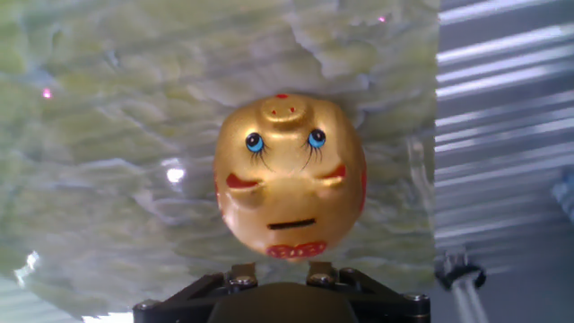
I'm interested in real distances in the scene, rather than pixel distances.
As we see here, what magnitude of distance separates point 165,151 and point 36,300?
0.429 meters

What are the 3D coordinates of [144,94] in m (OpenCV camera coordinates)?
(-0.126, -0.055, 0.353)

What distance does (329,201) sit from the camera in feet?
0.957

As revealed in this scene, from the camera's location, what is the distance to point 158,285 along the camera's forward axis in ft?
2.046

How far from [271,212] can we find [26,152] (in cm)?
27.0

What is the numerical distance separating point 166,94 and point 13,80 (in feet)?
0.405

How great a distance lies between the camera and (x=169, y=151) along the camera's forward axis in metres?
0.406

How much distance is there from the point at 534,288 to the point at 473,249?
14.2cm

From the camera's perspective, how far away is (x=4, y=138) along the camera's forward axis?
0.384 m

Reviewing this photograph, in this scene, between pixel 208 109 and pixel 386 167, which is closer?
pixel 208 109

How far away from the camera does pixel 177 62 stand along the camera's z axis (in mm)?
329

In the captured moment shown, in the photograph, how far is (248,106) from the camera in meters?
0.309

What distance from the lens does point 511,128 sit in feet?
1.333

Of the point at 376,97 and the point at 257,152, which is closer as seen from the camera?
the point at 257,152

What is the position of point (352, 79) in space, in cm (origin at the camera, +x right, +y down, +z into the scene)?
(5.5, -6.8, 34.9)

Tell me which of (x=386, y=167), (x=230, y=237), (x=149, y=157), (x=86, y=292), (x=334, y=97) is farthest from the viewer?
(x=86, y=292)

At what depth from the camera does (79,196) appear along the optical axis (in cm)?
45.3

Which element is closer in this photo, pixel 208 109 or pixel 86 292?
pixel 208 109

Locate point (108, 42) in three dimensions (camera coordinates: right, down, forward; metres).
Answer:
(-0.139, -0.089, 0.314)

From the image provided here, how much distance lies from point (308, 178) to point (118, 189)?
10.22 inches

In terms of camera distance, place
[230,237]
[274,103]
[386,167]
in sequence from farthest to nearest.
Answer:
[230,237], [386,167], [274,103]

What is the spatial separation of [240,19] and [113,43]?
0.101m

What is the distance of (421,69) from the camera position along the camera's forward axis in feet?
1.131
